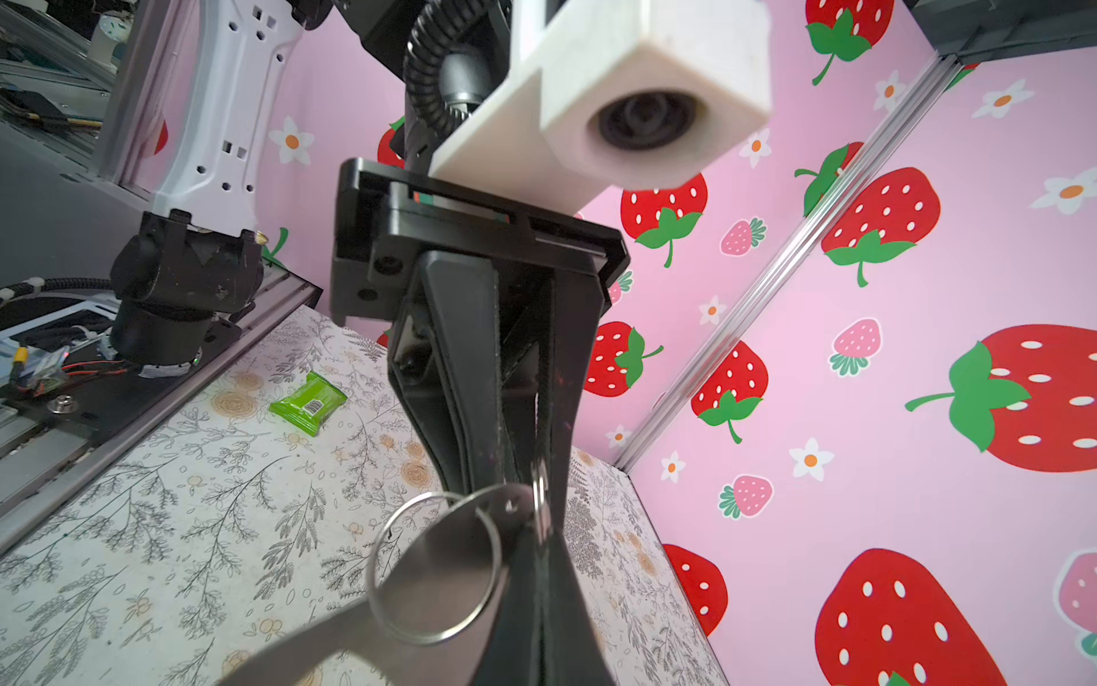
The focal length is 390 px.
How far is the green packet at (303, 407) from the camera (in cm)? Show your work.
Real size ≈ 6.4 cm
Edge pixels: (291, 423), (326, 381)
Size in the image = √((326 - 291)² + (423 - 381)²) = 55 px
Depth = focal length · real size / size in the image = 390 · 6.4 / 55 = 45.4 cm
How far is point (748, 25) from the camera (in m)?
0.064
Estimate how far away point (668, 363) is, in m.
0.859
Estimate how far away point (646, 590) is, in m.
0.573
